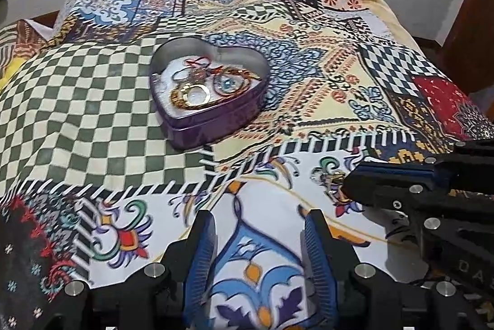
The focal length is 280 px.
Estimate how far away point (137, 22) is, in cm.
37.1
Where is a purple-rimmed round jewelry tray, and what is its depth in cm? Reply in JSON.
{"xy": [204, 127], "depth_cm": 19.4}
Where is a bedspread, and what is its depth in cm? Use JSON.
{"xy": [73, 186], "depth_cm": 15.3}
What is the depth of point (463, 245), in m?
0.07
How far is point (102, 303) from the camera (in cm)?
6.2
